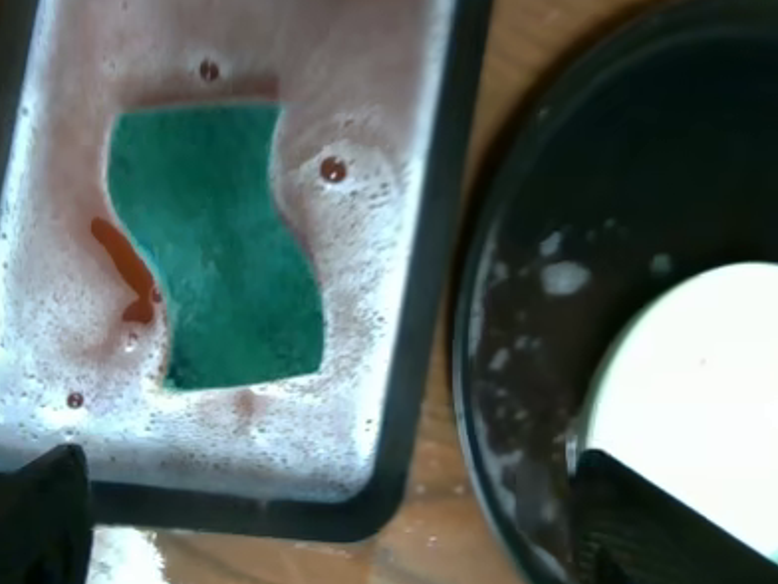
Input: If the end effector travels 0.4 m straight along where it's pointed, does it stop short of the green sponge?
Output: No.
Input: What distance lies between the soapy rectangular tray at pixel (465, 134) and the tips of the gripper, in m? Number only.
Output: 0.235
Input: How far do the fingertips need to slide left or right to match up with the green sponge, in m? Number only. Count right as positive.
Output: -0.045
